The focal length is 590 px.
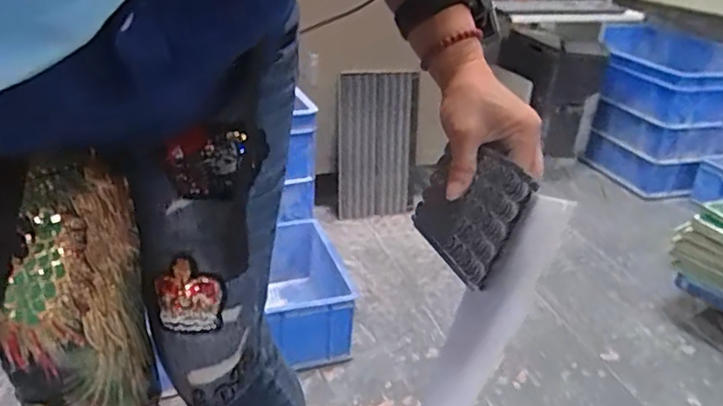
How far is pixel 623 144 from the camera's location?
7.573ft

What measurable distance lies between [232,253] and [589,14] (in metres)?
2.008

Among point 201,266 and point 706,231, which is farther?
point 706,231

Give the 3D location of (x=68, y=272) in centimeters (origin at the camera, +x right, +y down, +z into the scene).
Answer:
(-25.1, 5.9, 50.6)

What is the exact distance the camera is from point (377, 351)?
134.9 centimetres

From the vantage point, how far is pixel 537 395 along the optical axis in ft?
4.020

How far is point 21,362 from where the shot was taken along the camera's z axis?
1.643 ft

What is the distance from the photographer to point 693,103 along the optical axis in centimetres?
210.8

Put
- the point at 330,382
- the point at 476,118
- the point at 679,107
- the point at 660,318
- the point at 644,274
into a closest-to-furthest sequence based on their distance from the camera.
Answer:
1. the point at 476,118
2. the point at 330,382
3. the point at 660,318
4. the point at 644,274
5. the point at 679,107

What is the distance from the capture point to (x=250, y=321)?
1.970 feet

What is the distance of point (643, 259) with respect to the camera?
5.809ft

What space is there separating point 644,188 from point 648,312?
810 mm

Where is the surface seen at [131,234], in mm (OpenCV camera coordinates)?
(-225, 31, 578)

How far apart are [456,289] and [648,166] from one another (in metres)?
1.120

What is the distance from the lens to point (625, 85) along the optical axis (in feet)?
7.522

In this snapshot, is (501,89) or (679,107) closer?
(501,89)

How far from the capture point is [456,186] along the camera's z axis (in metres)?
0.470

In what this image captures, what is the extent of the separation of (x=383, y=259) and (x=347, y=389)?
1.834ft

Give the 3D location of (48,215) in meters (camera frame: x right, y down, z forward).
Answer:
(-0.263, 0.011, 0.497)

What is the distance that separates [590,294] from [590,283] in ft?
0.190

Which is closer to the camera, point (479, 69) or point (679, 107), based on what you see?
point (479, 69)

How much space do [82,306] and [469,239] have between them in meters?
0.337

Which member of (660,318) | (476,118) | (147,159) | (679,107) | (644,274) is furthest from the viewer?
(679,107)
